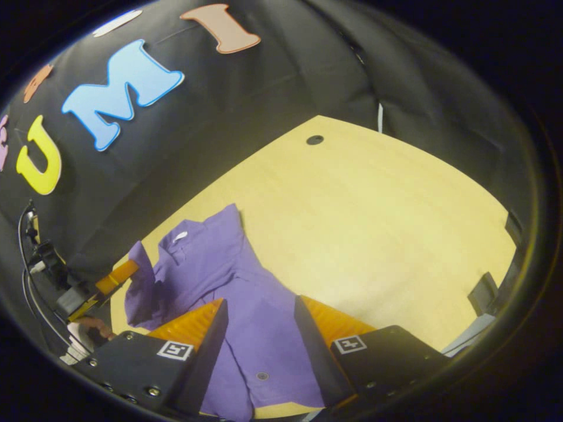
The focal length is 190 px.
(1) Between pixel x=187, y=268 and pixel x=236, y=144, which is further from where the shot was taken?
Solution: pixel x=236, y=144
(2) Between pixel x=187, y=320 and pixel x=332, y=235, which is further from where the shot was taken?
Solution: pixel x=332, y=235
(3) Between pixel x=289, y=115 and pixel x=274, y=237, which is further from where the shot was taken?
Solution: pixel x=289, y=115
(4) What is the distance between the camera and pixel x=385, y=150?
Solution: approximately 15.3 in
